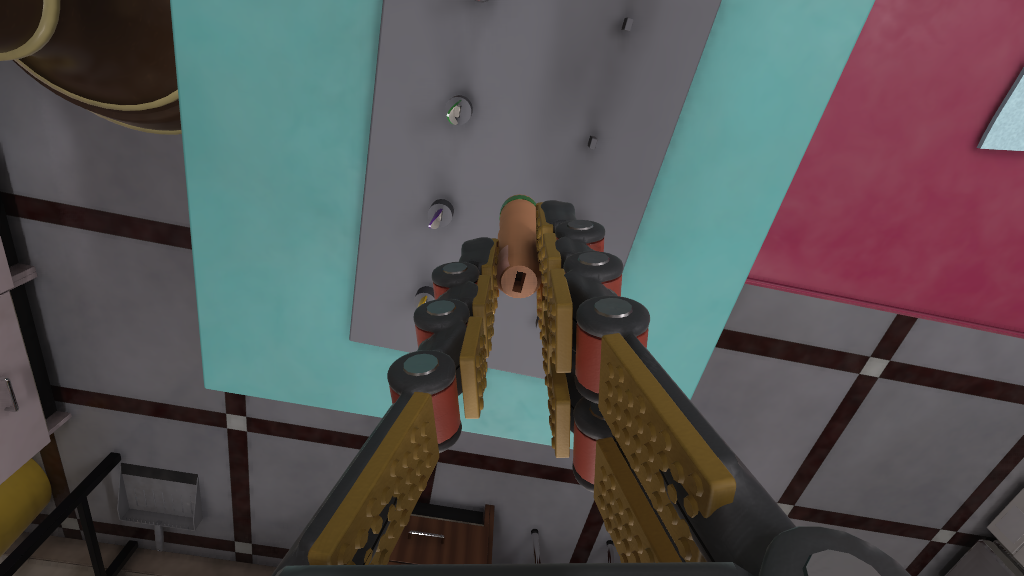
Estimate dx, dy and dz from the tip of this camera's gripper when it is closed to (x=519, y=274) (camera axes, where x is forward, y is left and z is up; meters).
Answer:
(0.006, -0.001, 0.003)

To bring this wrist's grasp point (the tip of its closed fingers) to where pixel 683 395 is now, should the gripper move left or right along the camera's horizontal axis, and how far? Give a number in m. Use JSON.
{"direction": "right", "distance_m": 0.025}

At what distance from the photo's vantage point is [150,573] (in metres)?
1.728

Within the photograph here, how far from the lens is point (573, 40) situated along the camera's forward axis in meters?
0.325

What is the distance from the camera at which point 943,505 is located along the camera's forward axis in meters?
1.650

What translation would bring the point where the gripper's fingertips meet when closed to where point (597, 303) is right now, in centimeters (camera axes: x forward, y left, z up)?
(-6.6, -1.6, -0.5)

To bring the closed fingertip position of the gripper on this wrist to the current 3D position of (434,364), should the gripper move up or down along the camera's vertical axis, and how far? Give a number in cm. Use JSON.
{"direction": "down", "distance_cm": 1.9}

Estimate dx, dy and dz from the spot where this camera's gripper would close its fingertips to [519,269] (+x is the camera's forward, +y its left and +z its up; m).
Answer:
(-0.005, 0.000, 0.004)

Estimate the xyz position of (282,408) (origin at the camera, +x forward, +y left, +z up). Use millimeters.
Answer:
(1501, 691, -363)

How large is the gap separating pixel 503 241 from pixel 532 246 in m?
0.013

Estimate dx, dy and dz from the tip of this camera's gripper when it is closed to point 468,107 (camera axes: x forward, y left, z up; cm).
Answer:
(16.5, 3.1, 11.9)

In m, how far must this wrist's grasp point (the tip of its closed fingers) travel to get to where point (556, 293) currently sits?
0.058

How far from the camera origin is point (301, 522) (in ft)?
5.661

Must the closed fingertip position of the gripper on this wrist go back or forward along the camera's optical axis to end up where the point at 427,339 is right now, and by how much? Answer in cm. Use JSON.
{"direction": "back", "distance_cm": 4.2}

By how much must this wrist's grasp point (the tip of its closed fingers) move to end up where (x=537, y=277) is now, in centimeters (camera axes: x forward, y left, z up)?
(-0.3, -0.6, 0.1)

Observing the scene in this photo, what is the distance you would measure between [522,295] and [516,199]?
0.228 ft

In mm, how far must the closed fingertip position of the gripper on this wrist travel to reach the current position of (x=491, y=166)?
213

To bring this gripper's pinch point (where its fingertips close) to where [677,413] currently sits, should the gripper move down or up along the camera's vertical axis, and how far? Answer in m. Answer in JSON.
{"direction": "down", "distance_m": 0.021}

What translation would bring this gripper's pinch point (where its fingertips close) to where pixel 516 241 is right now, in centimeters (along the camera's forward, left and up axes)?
(1.0, 0.0, 1.5)
